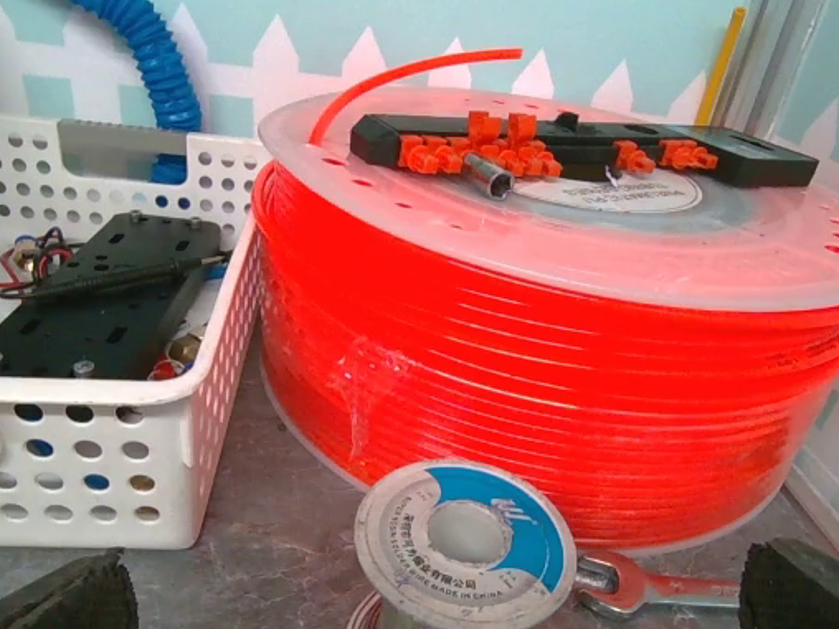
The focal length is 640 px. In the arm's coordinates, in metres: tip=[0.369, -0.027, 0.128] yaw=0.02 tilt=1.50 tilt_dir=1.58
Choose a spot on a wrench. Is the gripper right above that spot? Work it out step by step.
Wrench: at (658, 586)
Going straight down, the gripper lands: below the image
Gap right in the image ≈ 0.107 m
Gap up in the image ≈ 0.104 m
Image right, in the arm's axes = (cos(yaw), sin(yaw)) = (cos(0.02), sin(0.02)) = (1.000, 0.020)
Image up, in the arm's axes = (-sin(yaw), cos(yaw)) = (-0.020, 1.000)
Move = gap right · image right + gap up · image up = 0.107 · (1.000, 0.020) + 0.104 · (-0.020, 1.000) = (0.105, 0.106) m
New position = tip + move = (0.369, -0.027) + (0.105, 0.106) = (0.474, 0.079) m
Distance to move = √(0.105² + 0.106²) = 0.149 m
Lined up (within 0.02 m)? 0.149 ≥ 0.02, so no
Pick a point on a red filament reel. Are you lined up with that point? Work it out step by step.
Red filament reel: at (567, 347)
Going straight down, the gripper lands: below the image
Gap right in the image ≈ 0.050 m
Gap up in the image ≈ 0.119 m
Image right, in the arm's axes = (cos(yaw), sin(yaw)) = (cos(0.02), sin(0.02)) = (1.000, 0.020)
Image up, in the arm's axes = (-sin(yaw), cos(yaw)) = (-0.020, 1.000)
Move = gap right · image right + gap up · image up = 0.050 · (1.000, 0.020) + 0.119 · (-0.020, 1.000) = (0.048, 0.120) m
New position = tip + move = (0.369, -0.027) + (0.048, 0.120) = (0.417, 0.093) m
Distance to move = √(0.048² + 0.120²) = 0.129 m
Lined up (within 0.02 m)? 0.129 ≥ 0.02, so no
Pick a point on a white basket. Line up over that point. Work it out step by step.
White basket: at (73, 430)
Going straight down, the gripper lands: below the image
Gap right in the image ≈ -0.100 m
Gap up in the image ≈ 0.090 m
Image right, in the arm's axes = (cos(yaw), sin(yaw)) = (cos(0.02), sin(0.02)) = (1.000, 0.020)
Image up, in the arm's axes = (-sin(yaw), cos(yaw)) = (-0.020, 1.000)
Move = gap right · image right + gap up · image up = -0.100 · (1.000, 0.020) + 0.090 · (-0.020, 1.000) = (-0.102, 0.088) m
New position = tip + move = (0.369, -0.027) + (-0.102, 0.088) = (0.267, 0.061) m
Distance to move = √((-0.102)² + 0.088²) = 0.135 m
Lined up to begin with (within 0.02 m)? 0.135 ≥ 0.02, so no
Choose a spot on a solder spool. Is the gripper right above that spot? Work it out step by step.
Solder spool: at (461, 605)
Going straight down, the gripper lands: below the image
Gap right in the image ≈ 0.019 m
Gap up in the image ≈ 0.045 m
Image right, in the arm's axes = (cos(yaw), sin(yaw)) = (cos(0.02), sin(0.02)) = (1.000, 0.020)
Image up, in the arm's axes = (-sin(yaw), cos(yaw)) = (-0.020, 1.000)
Move = gap right · image right + gap up · image up = 0.019 · (1.000, 0.020) + 0.045 · (-0.020, 1.000) = (0.018, 0.045) m
New position = tip + move = (0.369, -0.027) + (0.018, 0.045) = (0.387, 0.018) m
Distance to move = √(0.018² + 0.045²) = 0.048 m
Lined up (within 0.02 m)? 0.048 ≥ 0.02, so no
